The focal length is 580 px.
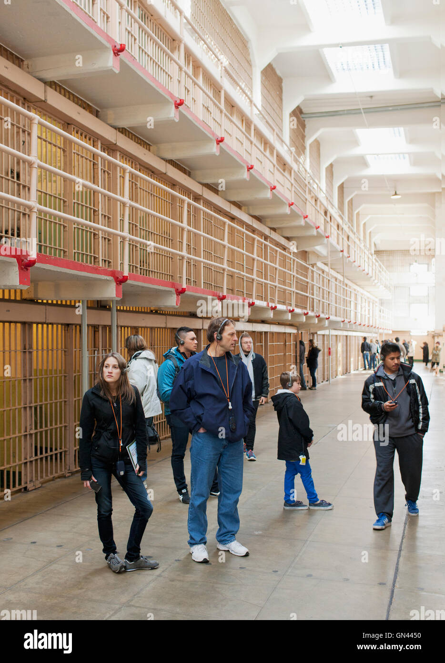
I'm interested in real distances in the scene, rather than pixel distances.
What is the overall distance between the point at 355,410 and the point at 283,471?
687 centimetres

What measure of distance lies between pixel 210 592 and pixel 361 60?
1830 centimetres

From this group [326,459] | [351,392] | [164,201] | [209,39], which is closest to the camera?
[326,459]

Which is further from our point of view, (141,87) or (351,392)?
(351,392)

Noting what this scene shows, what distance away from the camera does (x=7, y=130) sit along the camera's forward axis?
6184 mm

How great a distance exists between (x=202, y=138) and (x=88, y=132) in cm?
266

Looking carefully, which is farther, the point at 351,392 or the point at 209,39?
the point at 351,392

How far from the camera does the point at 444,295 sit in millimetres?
30125

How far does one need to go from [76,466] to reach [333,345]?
74.7 ft

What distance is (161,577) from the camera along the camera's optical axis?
4125 mm

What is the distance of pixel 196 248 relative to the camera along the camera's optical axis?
11.1 meters

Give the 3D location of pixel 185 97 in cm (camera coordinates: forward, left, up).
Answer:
(930, 60, 375)

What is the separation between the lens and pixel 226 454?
458 centimetres

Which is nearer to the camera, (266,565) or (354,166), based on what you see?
(266,565)

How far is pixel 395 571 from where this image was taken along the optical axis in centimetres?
427

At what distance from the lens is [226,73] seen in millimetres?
13070

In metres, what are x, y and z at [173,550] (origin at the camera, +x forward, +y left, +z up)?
(4.69, 0.40, -1.77)

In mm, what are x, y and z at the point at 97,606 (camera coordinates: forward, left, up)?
(3650, 785, -1731)

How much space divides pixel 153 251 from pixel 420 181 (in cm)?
2432

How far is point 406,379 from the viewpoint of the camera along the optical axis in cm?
541

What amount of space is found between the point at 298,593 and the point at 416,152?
914 inches

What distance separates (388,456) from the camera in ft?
17.3
